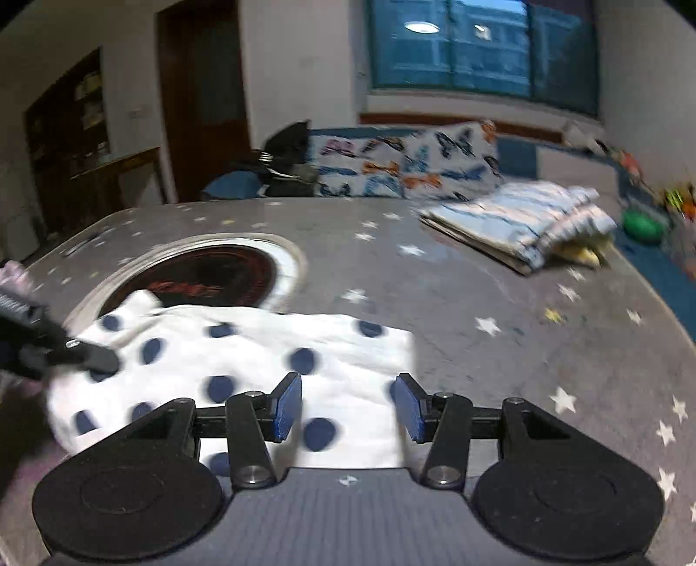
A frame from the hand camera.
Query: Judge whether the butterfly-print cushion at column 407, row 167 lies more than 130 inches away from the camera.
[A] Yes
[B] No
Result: B
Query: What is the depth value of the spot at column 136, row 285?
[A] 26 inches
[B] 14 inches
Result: B
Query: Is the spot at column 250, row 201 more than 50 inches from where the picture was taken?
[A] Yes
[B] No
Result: B
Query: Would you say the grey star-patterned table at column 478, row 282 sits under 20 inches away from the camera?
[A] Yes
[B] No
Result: A
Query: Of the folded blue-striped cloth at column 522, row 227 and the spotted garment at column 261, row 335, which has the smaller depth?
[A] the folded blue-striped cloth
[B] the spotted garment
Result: B
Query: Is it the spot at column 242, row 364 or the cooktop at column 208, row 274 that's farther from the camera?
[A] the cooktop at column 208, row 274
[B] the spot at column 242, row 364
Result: A
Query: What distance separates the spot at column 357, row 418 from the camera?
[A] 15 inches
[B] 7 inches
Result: B
